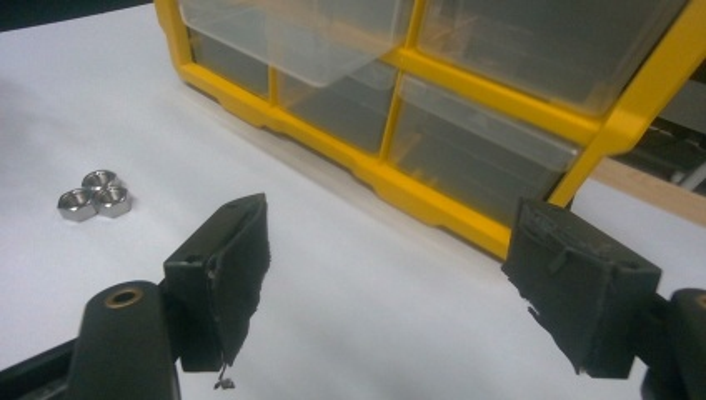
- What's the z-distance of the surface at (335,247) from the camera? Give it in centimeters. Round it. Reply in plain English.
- The depth of the surface at (335,247) is 26 cm.
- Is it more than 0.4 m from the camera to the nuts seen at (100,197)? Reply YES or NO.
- NO.
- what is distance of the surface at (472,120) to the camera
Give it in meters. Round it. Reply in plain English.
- Seen from the camera, the surface at (472,120) lies at a depth of 0.22 m.
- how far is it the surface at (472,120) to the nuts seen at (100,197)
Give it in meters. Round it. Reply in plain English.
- Between the surface at (472,120) and the nuts seen at (100,197), the distance is 0.26 m.
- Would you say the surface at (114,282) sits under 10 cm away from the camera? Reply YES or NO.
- NO.
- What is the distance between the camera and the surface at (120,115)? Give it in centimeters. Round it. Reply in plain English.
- In this image, the depth of the surface at (120,115) is roughly 34 cm.
